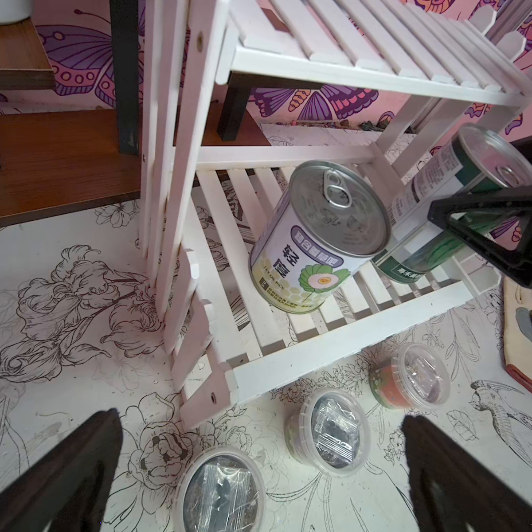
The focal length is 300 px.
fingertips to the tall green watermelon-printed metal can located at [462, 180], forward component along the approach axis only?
About 6.0 inches
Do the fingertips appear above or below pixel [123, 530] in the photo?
Above
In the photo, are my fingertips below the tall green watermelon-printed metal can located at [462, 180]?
Yep
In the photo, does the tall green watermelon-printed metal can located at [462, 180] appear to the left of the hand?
Nope
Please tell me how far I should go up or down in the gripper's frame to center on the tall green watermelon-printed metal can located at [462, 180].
Up: 1.6 inches
